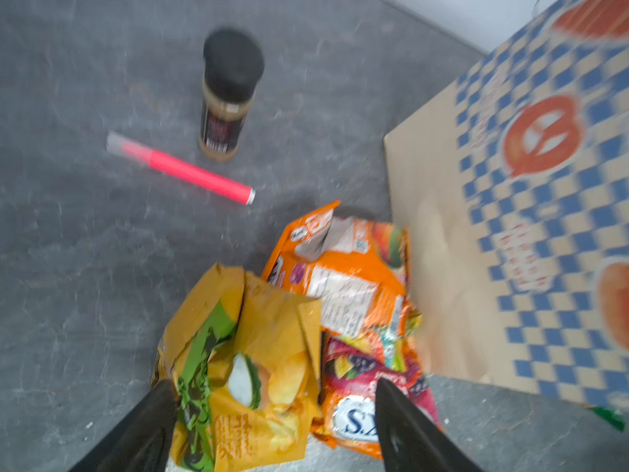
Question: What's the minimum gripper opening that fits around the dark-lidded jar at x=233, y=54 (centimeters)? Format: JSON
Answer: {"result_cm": 3.7}

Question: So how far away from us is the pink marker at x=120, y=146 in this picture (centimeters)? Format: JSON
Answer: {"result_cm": 22.7}

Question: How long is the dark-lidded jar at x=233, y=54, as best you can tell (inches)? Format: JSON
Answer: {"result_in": 4.1}

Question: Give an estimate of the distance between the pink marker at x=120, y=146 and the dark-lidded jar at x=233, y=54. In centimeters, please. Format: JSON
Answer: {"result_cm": 12.5}

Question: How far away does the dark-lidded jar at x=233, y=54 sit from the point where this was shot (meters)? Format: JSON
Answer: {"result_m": 0.174}

